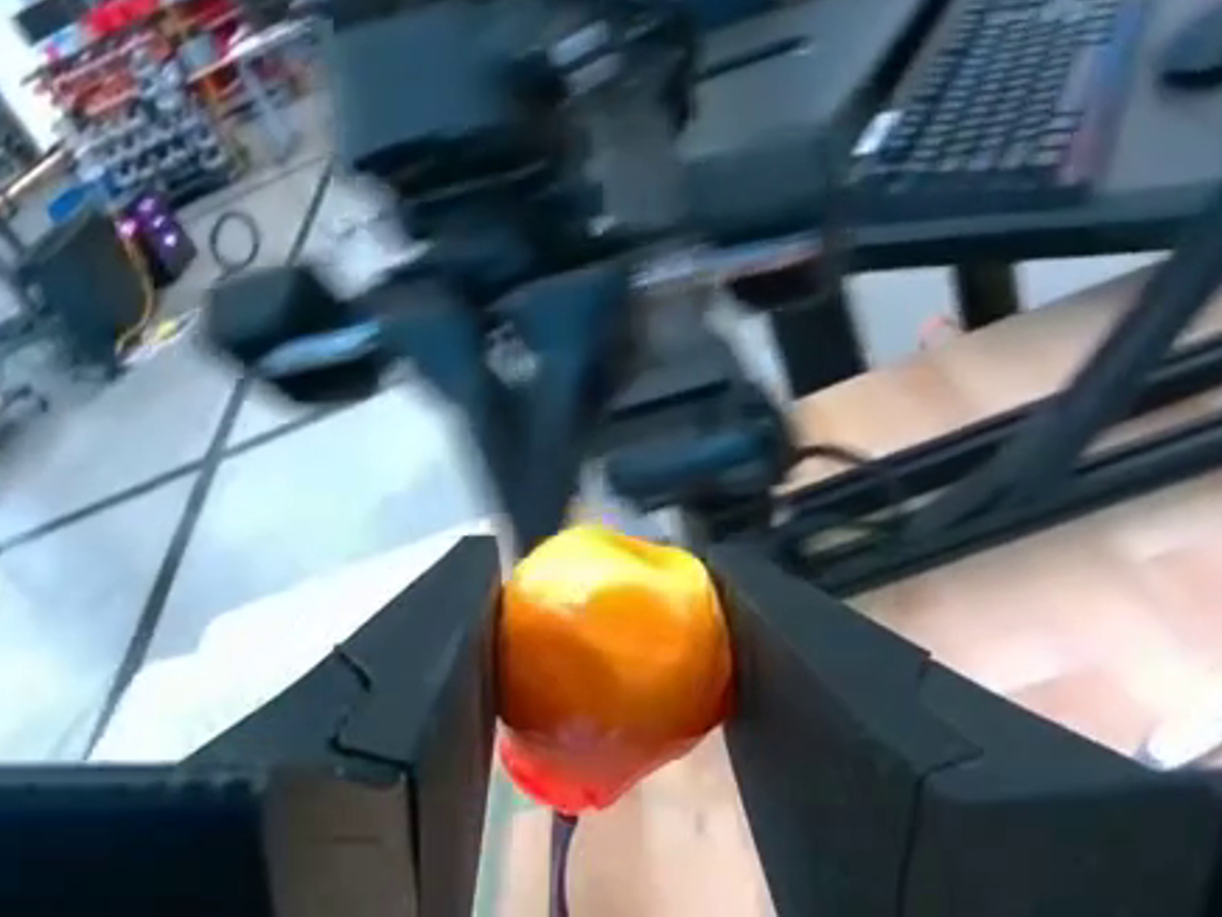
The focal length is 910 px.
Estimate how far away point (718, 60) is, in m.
0.805
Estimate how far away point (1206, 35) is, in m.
0.618
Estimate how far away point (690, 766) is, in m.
0.442
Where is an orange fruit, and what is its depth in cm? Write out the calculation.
Pixel: (609, 640)
Edge pixels: (613, 534), (613, 800)
Apparent size = 800 − 534 = 266 px
Real size ≈ 2.9 cm
Depth = focal length × real size / apparent size = 910 × 2.9 / 266 = 9.9 cm
